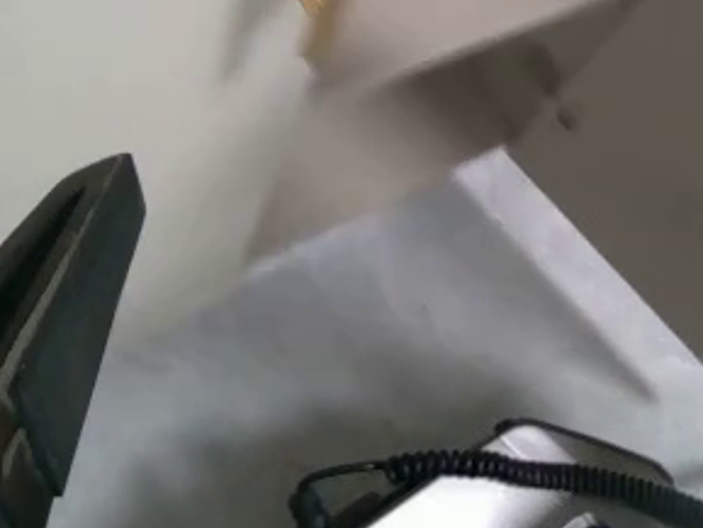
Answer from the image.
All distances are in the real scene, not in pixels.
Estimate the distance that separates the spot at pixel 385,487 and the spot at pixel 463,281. About 394 mm.
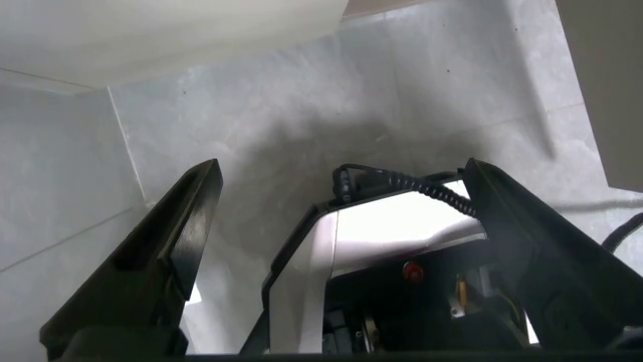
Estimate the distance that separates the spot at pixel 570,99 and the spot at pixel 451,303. About 548 mm.
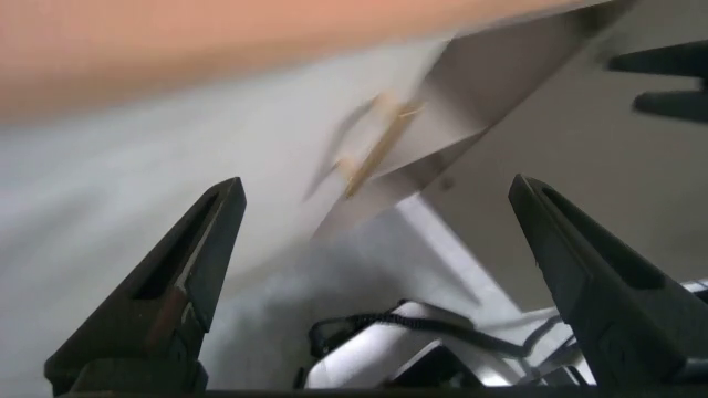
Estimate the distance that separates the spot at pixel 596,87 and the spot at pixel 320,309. About 697 mm.
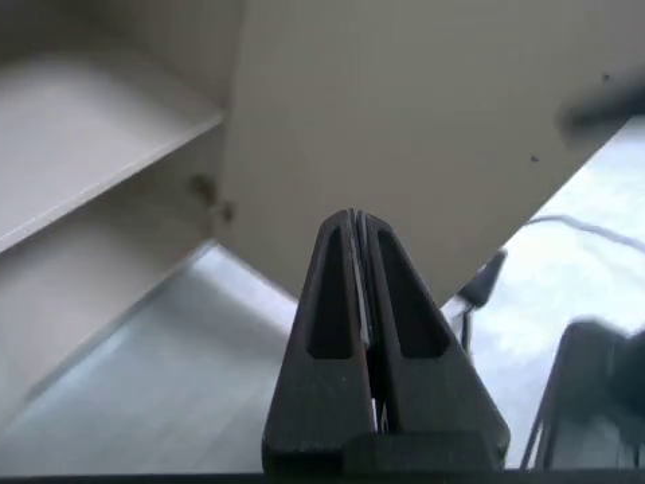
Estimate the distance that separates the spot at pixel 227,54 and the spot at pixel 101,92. About 174 mm.
